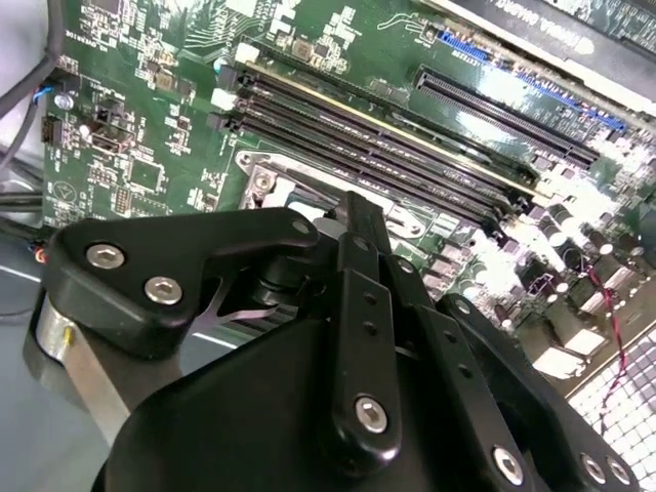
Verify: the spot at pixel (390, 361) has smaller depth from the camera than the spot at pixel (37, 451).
yep
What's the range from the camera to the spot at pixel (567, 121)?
18.3 centimetres
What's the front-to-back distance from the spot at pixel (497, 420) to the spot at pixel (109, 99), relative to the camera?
11.3 centimetres
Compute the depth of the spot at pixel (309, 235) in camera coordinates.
11.5 centimetres
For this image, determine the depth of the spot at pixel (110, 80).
18.6 centimetres
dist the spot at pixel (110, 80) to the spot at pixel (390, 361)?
18.3 centimetres
